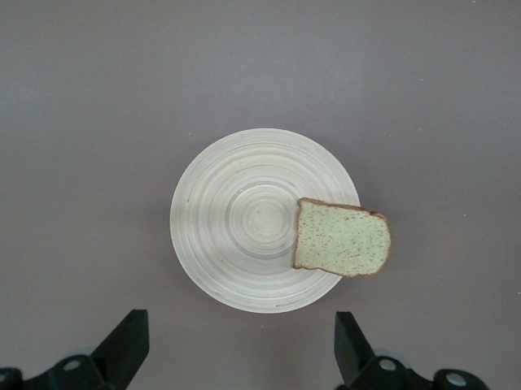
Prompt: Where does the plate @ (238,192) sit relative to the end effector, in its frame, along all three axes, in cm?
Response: Left by 3.0 cm / up by 4.1 cm / forward by 35.0 cm.

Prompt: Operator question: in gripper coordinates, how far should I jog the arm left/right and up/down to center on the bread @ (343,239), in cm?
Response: Right by 13.2 cm / down by 2.8 cm.

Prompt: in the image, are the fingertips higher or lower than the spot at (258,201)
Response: Lower.

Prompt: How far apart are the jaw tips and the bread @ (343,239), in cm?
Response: 34.3 cm.

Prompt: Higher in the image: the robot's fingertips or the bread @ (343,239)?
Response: The bread @ (343,239).

